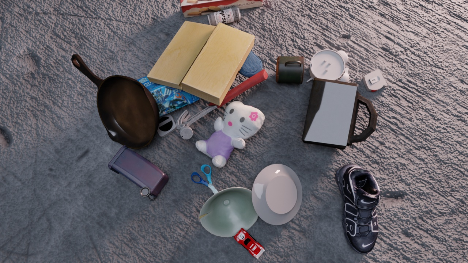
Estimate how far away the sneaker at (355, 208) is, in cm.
90.9
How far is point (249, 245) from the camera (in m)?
0.947
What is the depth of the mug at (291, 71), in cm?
103.2
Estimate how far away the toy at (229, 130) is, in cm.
100.7
